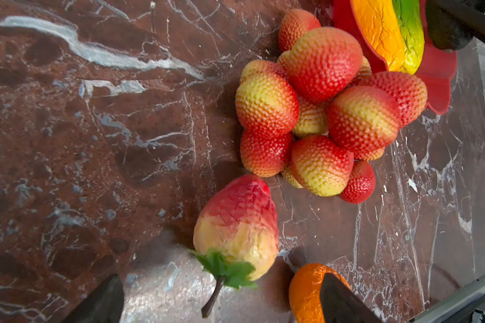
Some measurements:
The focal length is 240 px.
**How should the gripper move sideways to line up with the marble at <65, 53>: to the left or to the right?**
Left.

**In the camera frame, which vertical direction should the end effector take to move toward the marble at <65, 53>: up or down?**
Up.

